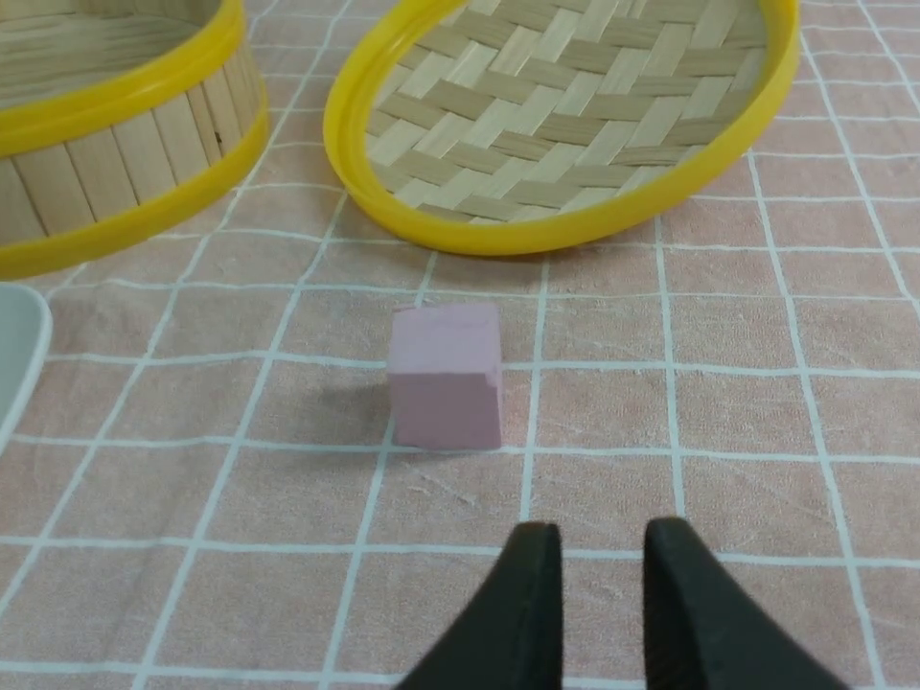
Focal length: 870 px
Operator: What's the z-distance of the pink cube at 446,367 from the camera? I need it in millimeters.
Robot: approx. 265 millimeters
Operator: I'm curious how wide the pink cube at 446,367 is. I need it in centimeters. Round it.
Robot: approx. 3 centimeters
